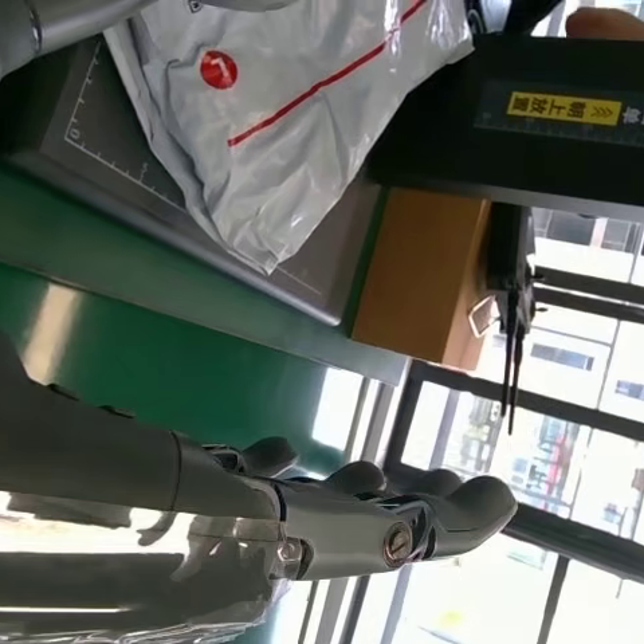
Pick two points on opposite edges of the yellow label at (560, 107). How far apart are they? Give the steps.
Actual span ≈ 9.4 cm
Opposite edges: (509, 102), (619, 114)
Span in the image = √((619 − 509)² + (114 − 102)²) = 111 px
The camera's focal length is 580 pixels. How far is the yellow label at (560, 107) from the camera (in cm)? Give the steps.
Depth = focal length × actual span ÷ span in the image = 580 × 9.4 ÷ 111 = 49.1 cm
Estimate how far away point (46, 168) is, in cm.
26.7
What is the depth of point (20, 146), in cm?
25.8
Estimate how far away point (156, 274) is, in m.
0.382
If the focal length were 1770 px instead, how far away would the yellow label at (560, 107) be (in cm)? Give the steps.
Depth = focal length × actual span ÷ span in the image = 1770 × 9.4 ÷ 111 = 149.9 cm
